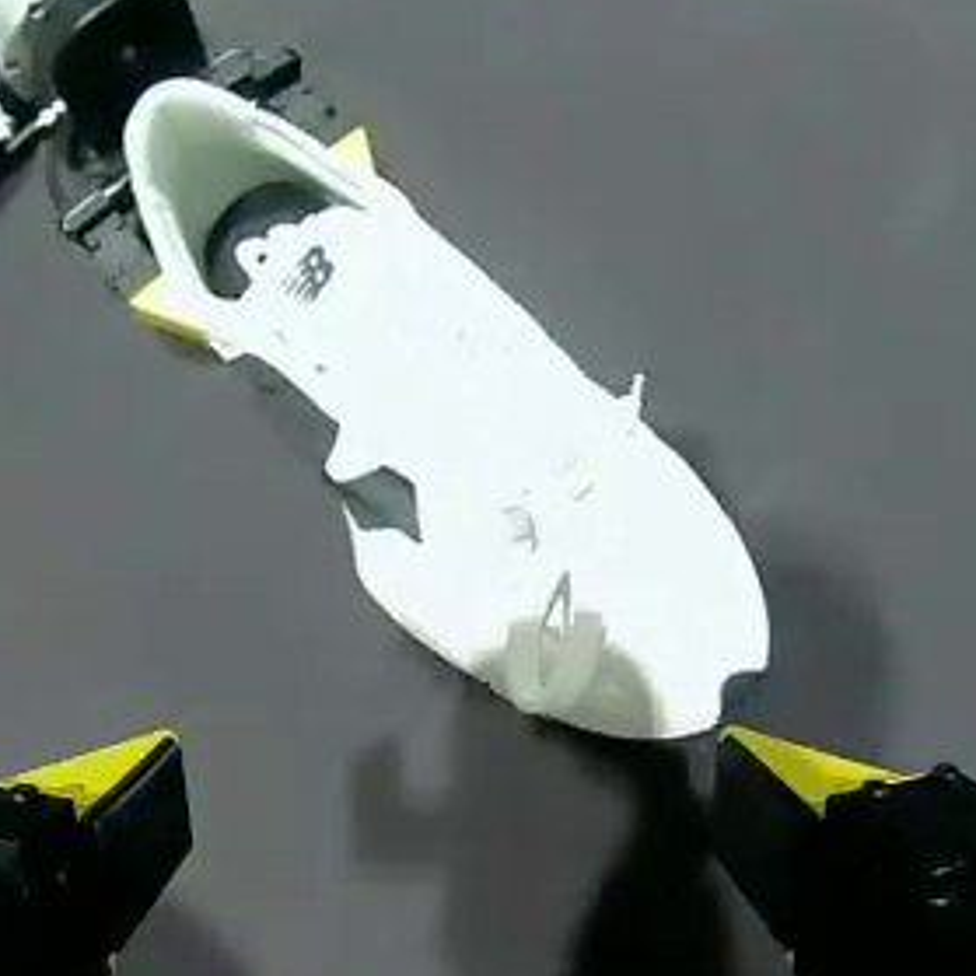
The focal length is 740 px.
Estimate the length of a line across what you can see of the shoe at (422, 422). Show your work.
Real size ≈ 8.8 cm
Edges: (347, 521), (516, 302)
Size in the image = sqrt((516 - 347)^2 + (521 - 302)^2) = 277 px
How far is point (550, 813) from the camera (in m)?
0.26
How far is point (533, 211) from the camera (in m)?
0.32
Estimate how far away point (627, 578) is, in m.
0.20
